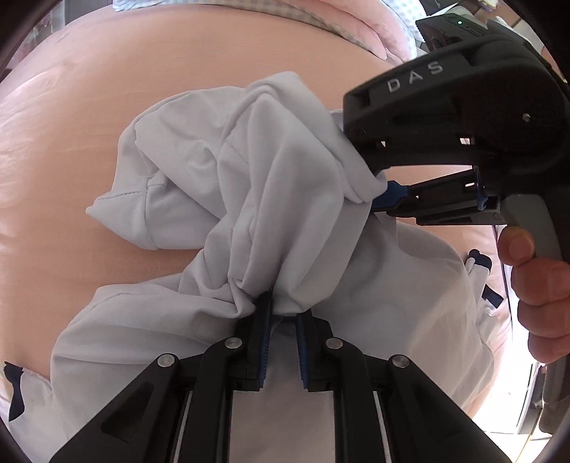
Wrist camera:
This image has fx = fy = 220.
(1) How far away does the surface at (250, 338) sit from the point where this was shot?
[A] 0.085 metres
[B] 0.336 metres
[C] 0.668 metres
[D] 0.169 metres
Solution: A
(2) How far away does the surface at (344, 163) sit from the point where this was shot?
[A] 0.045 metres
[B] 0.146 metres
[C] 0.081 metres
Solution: C
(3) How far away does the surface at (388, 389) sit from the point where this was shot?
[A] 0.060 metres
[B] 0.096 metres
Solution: A
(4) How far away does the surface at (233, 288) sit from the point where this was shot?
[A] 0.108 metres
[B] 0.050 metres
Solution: A
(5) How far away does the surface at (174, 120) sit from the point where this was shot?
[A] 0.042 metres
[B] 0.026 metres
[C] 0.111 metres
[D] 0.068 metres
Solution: C
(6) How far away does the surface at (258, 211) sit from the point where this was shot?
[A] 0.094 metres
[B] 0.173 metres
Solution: A
